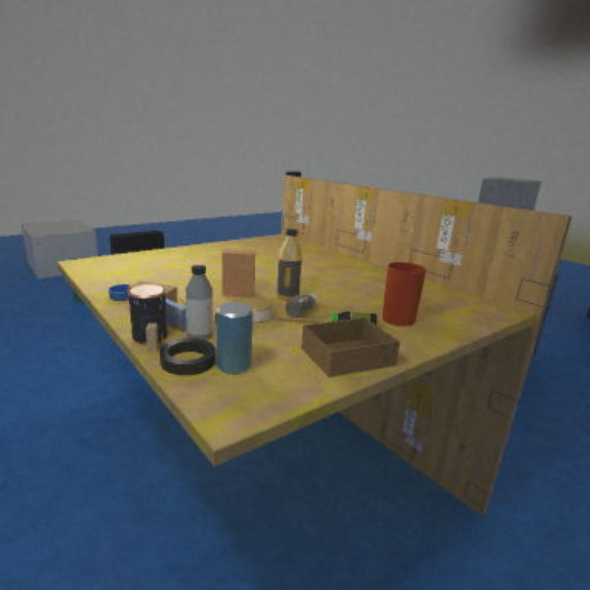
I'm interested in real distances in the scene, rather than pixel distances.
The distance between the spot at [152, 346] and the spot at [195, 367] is 4.9 in.
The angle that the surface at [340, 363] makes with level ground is 90 deg.
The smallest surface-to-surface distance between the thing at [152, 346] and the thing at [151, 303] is 0.4 in.
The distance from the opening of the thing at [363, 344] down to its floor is 2.0 in.
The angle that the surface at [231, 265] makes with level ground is 90 deg.
